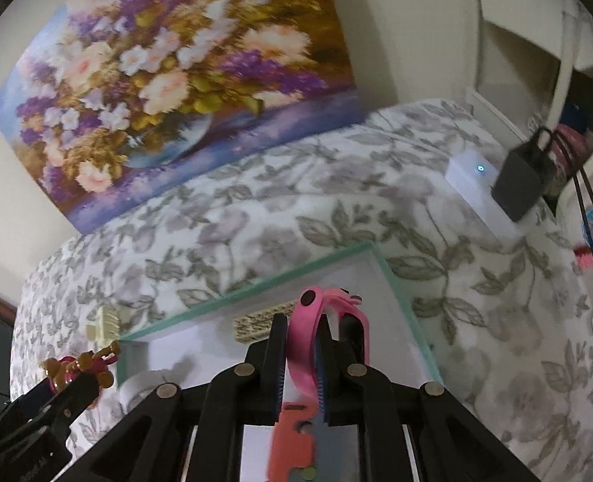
<question>How far back from the lens is the strap seen at 312,335, in cm?</question>
<answer>~9.5 centimetres</answer>
<question>How distant is point 307,122 from the strap seen at 312,335, in cm?</question>
<answer>~30.5 centimetres</answer>
<question>Range to point 367,150, in cm?</question>
<answer>~29.8 centimetres</answer>
<question>Point 187,174 or point 412,221: which one is nearer the camera?</question>
<answer>point 412,221</answer>
